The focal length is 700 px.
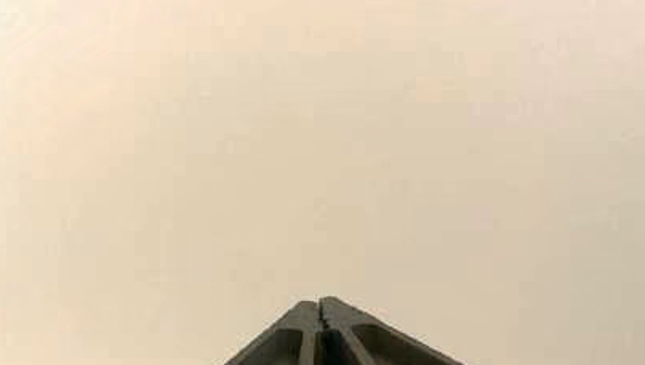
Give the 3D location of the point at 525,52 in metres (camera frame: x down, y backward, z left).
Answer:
(-0.143, -0.786, -0.222)

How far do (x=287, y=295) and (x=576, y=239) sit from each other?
1.126ft

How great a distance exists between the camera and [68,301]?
2.262 ft

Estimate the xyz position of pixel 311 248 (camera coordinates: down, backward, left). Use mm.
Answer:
(72, -745, 13)

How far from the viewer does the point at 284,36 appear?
0.725 meters

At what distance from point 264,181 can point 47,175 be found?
221 mm

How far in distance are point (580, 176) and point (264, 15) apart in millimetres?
401

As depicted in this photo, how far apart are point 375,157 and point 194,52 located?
22.1cm

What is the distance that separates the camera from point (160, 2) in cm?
69.4

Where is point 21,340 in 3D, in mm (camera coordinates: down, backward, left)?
(161, -680, 307)

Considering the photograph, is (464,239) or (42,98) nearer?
(42,98)

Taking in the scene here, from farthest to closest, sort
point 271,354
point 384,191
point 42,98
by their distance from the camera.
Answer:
point 384,191, point 42,98, point 271,354

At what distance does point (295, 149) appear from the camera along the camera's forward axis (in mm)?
735

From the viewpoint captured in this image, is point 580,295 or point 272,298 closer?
point 272,298

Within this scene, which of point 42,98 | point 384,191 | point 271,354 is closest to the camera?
point 271,354

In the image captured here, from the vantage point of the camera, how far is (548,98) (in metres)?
0.797

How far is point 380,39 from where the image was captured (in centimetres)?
74.8

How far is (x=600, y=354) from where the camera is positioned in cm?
83.3

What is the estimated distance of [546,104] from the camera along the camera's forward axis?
797 mm

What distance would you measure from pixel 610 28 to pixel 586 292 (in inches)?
11.90

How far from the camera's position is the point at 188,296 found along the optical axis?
717 millimetres

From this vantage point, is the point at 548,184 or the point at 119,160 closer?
the point at 119,160

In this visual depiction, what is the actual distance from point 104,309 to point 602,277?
56.6cm
